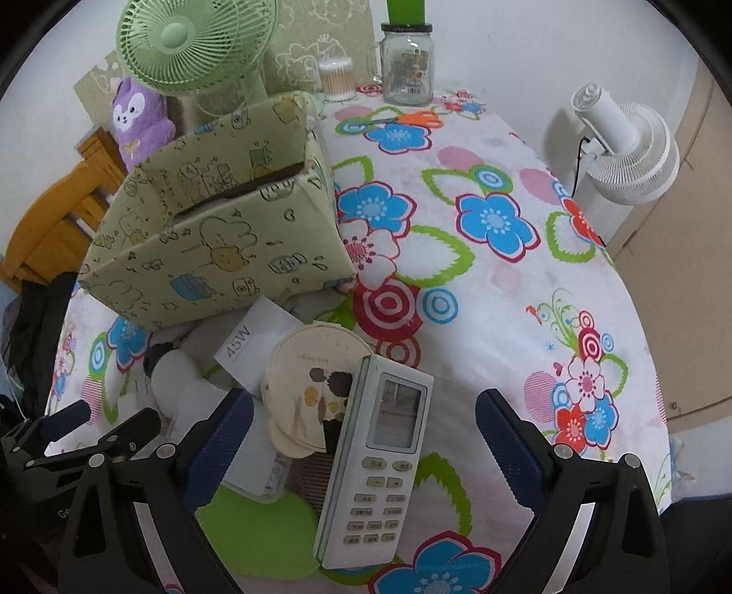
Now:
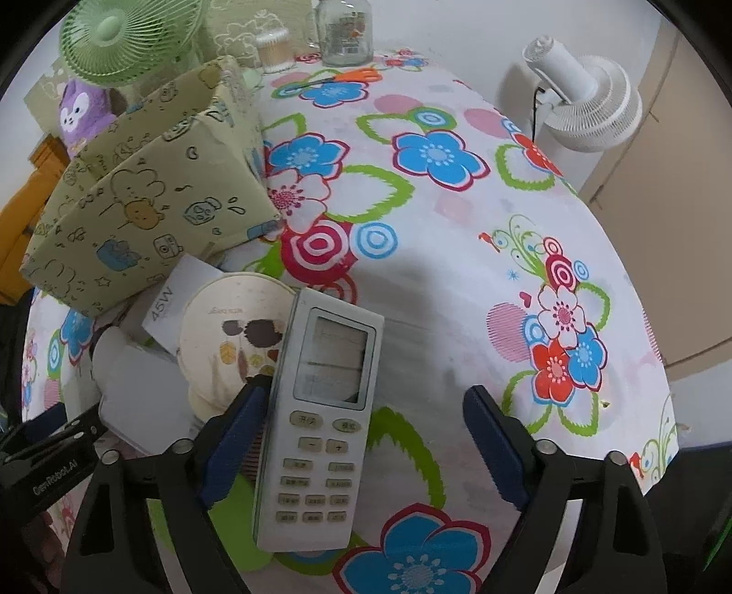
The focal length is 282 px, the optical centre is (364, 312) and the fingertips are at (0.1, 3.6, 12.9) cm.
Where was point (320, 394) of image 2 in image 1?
[386, 442]
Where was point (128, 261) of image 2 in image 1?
[201, 294]
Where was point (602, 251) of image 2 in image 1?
[628, 324]
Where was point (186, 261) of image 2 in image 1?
[262, 303]
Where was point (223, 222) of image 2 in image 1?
[304, 274]
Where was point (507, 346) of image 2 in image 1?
[537, 408]
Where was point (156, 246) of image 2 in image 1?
[234, 286]
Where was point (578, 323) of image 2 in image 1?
[598, 391]
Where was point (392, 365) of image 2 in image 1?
[441, 419]
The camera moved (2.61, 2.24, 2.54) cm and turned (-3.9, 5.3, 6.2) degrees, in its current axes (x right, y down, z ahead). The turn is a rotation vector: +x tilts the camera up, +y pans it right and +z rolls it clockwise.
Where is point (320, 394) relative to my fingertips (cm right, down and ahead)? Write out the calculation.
Match in image 1: (386, 442)
Lens distortion: too large to triangulate
Depth by eye ≈ 11.2 cm
Right of the camera ≈ -1.8 cm
Down from the camera ≈ 3.4 cm
From the fingertips = (right, down, depth) − fingertips = (-1.8, 3.4, 11.2) − (0.1, 3.6, 12.9) = (-1.9, -0.2, -1.7) cm
Would the fingertips close on that exact spot? yes
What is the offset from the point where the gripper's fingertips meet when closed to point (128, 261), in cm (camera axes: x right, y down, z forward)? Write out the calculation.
Match in image 1: (201, 294)
Lens distortion: too large to triangulate
Depth by eye ≈ 13.5 cm
Right of the camera ≈ -15.5 cm
Down from the camera ≈ -3.4 cm
From the fingertips = (right, down, depth) − fingertips = (-15.5, -3.4, 13.5) − (0.1, 3.6, 12.9) = (-15.6, -7.0, 0.6) cm
Would the fingertips close on that exact spot? no
